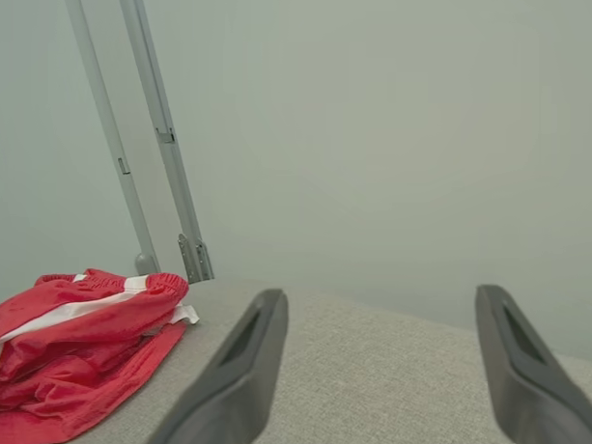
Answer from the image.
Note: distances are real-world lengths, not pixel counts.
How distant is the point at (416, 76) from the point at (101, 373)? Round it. Approx. 54 centimeters.
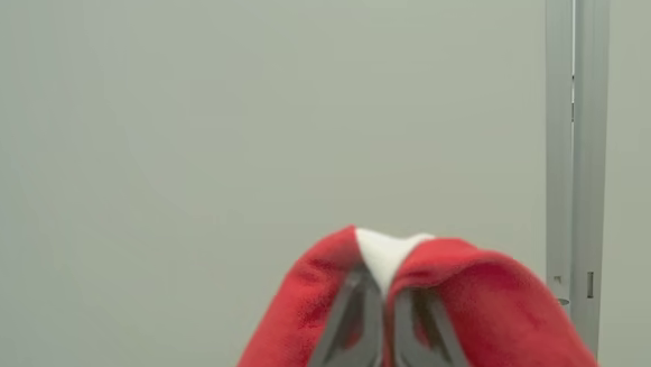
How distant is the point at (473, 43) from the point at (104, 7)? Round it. Approx. 42 centimeters.
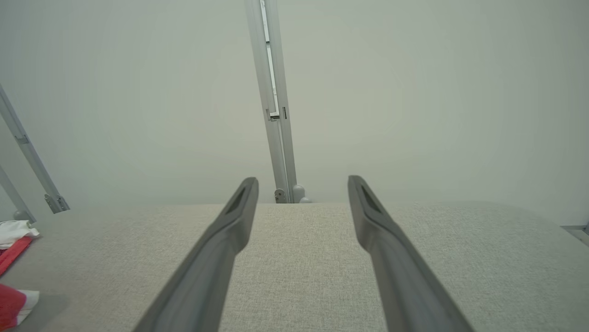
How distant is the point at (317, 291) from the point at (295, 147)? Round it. Approx. 49 centimeters.
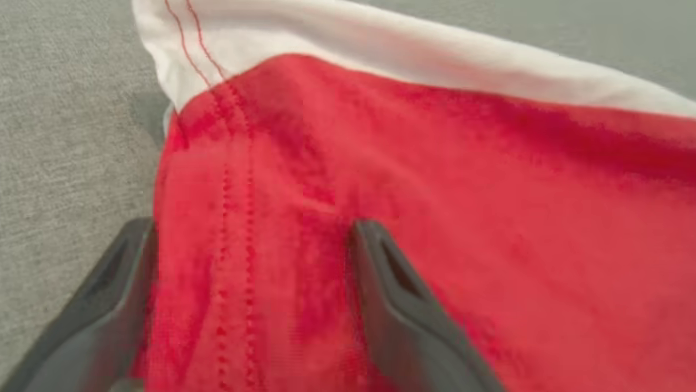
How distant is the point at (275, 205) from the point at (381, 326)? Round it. Approx. 4 centimeters.
